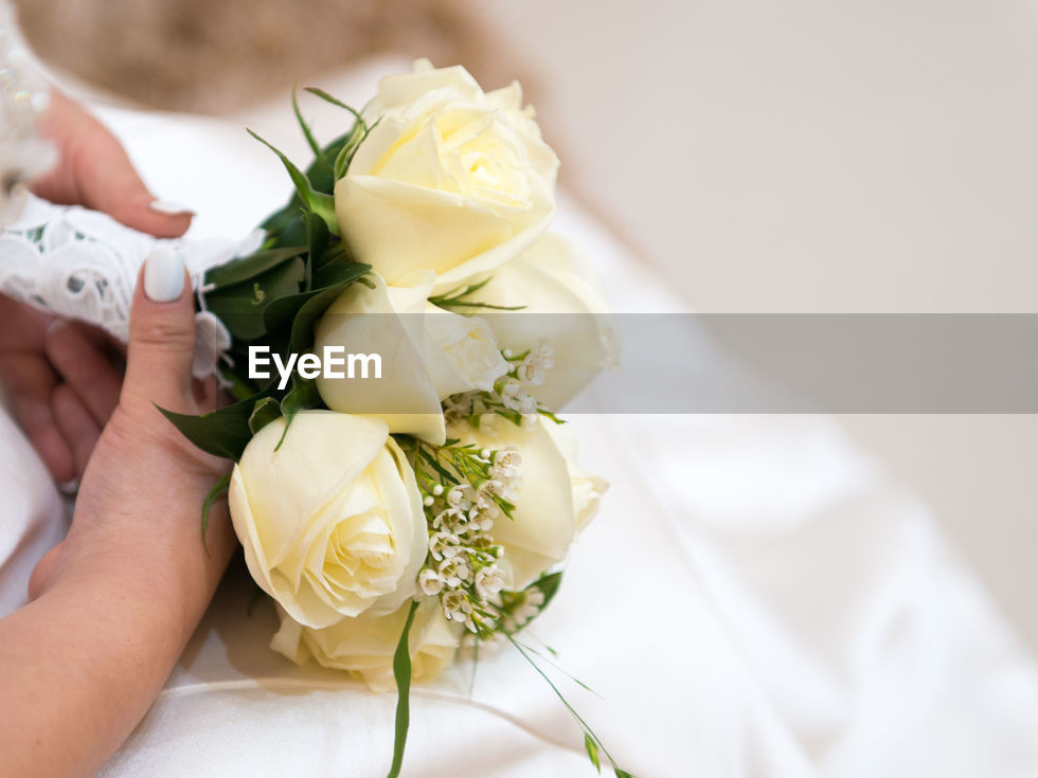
nearer of the bouquet of white roses @ column 408, row 387 and the white lace bouquet wrap: bouquet of white roses
depth to the white rose @ column 445, row 177 (meters): 0.320
farther of the green leaf @ column 400, row 698 and the surface at column 649, row 416: surface at column 649, row 416
straight-line distance the white lace bouquet wrap @ column 95, row 270 to the green leaf @ column 400, row 698 (meters): 0.210
estimated depth of the surface at column 880, row 446 (meters): 0.619
